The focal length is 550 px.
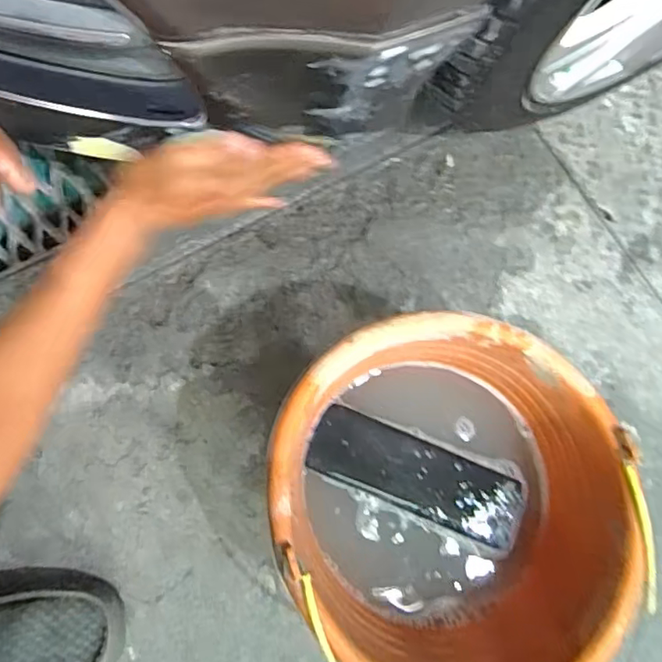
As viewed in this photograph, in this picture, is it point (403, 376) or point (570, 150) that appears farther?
point (570, 150)

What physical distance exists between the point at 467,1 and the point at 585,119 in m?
0.50

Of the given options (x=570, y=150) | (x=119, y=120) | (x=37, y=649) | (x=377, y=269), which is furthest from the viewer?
(x=570, y=150)

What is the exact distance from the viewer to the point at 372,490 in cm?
50.8

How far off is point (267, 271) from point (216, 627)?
37.1 cm

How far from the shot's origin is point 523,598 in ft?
1.62

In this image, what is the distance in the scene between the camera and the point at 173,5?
29.8cm

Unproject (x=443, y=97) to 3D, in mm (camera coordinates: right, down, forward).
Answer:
(102, -221, 514)

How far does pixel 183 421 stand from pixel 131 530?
11.9cm

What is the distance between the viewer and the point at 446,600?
0.51m

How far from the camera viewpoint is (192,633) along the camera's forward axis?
565 millimetres

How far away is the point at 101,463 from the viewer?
1.890ft

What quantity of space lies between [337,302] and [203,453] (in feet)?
0.73

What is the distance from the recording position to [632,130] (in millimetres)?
753

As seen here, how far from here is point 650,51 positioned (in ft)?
2.15

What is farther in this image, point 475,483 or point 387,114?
point 475,483

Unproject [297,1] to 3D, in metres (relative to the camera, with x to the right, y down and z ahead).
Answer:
(-0.020, -0.188, 0.299)

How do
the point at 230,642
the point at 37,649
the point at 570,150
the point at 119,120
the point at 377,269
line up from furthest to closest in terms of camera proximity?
the point at 570,150
the point at 377,269
the point at 230,642
the point at 37,649
the point at 119,120

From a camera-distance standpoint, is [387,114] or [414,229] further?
[414,229]

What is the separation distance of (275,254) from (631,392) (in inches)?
16.88

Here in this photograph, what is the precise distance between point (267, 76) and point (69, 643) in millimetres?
512

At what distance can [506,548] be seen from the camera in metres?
0.51

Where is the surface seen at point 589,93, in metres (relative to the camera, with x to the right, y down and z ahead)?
(0.301, -0.284, 0.666)
